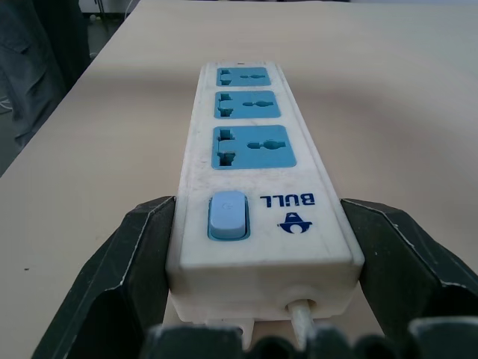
Tell me if the power strip is wider than 40 millimeters.
Options: Yes | No
Answer:
Yes
